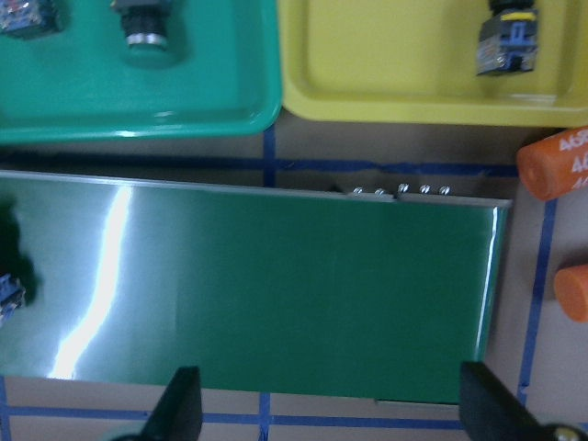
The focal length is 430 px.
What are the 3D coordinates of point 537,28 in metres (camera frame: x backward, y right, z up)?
(-0.295, 0.168, 0.134)

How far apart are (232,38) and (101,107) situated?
0.384 ft

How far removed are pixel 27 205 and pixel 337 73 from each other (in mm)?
243

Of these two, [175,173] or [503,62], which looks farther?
[175,173]

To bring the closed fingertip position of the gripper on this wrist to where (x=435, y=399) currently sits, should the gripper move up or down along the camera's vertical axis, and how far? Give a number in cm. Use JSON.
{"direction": "down", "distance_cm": 7.4}

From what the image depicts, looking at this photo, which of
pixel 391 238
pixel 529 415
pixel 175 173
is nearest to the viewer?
pixel 529 415

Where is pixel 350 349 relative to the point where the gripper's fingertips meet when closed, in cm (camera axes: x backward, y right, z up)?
(-14.8, 2.7, -3.5)

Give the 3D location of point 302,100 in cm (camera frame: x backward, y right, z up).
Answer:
(-31.1, 0.5, 8.7)

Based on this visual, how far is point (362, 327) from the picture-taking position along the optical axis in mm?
305

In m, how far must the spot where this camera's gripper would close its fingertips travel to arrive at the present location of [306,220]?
0.142

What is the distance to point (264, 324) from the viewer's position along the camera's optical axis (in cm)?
30.5

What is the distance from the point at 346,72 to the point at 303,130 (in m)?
0.056

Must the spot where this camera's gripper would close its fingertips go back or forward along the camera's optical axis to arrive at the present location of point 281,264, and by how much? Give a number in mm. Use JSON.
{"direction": "forward", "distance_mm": 137}

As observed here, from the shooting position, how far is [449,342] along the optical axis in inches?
12.06

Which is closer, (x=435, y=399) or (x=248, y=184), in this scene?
(x=435, y=399)

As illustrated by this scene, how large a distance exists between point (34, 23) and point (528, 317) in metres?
0.459

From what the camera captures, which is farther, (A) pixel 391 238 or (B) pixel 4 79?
(B) pixel 4 79

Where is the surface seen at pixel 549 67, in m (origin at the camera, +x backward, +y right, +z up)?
(-0.333, 0.199, 0.120)

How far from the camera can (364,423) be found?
0.401 meters

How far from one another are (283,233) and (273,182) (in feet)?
0.241

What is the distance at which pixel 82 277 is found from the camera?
0.981 ft

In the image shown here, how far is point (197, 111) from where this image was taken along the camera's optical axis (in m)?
0.333

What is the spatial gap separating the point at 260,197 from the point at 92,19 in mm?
194

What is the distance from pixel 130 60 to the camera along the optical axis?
33.0 centimetres

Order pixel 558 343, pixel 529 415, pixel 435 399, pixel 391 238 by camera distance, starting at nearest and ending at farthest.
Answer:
pixel 529 415, pixel 391 238, pixel 435 399, pixel 558 343

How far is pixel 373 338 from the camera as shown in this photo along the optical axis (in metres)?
0.306

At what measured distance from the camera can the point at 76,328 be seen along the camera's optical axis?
30.6 centimetres
